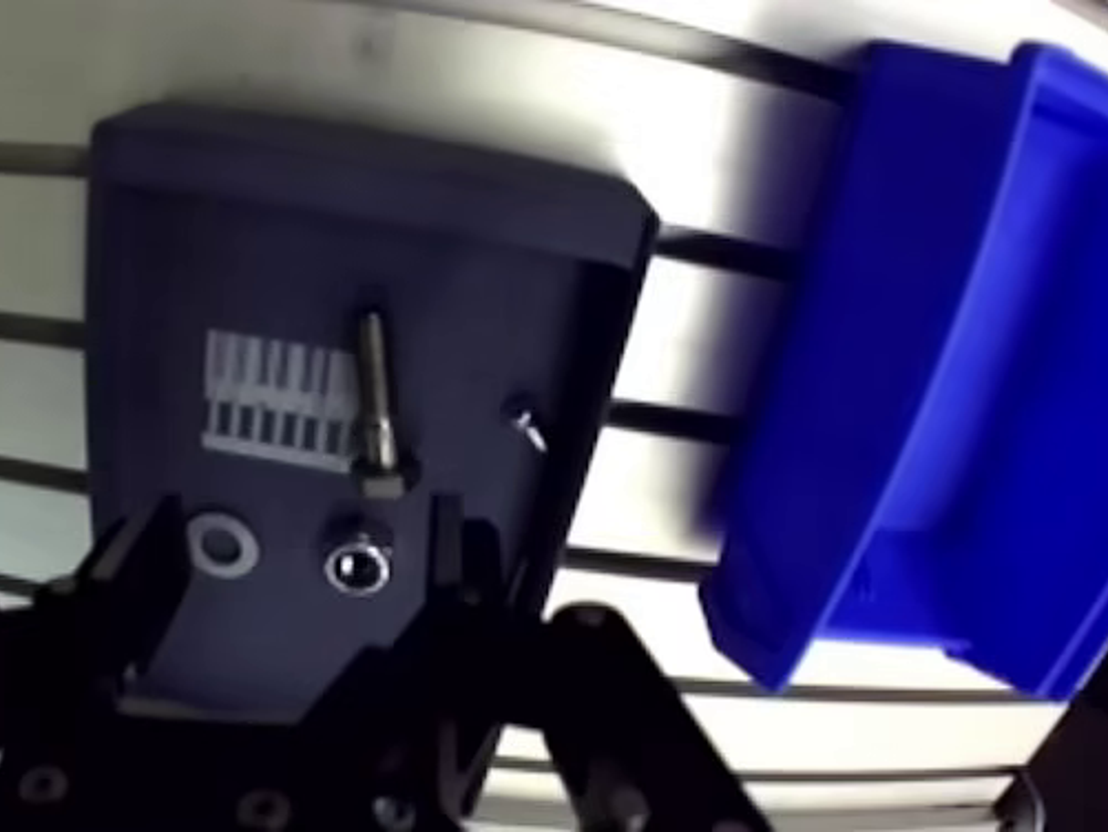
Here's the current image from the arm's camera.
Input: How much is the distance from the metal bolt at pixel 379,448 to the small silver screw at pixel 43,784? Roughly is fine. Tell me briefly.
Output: Close to 140 mm.
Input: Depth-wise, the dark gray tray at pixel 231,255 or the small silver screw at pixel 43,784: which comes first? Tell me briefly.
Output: Should be the small silver screw.
